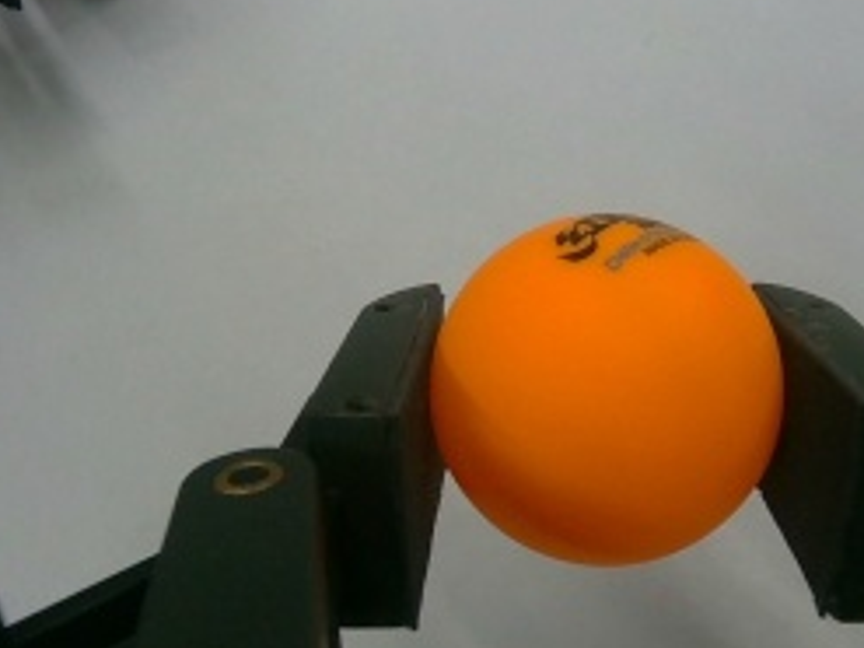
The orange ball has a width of 4.1 centimetres.
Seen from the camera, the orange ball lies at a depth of 8.0 centimetres.
